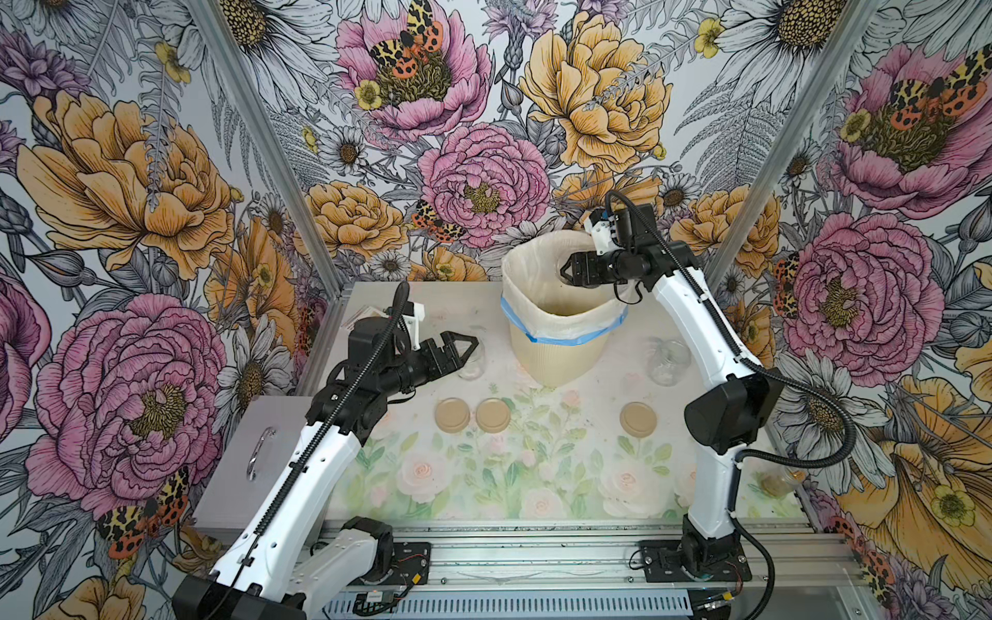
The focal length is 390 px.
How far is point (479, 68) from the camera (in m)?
0.815
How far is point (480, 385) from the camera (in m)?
1.018
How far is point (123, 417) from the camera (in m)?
0.577
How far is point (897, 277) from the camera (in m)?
0.679
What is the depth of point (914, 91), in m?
0.648
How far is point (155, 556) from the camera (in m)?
0.632
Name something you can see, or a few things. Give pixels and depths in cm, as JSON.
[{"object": "beige trash bin", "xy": [556, 370], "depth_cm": 103.6}]
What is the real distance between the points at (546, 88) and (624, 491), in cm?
88.5
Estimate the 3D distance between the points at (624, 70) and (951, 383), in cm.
78.8
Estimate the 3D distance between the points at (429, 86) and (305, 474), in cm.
78.4
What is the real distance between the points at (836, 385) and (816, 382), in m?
0.048
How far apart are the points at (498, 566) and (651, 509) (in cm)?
33.8
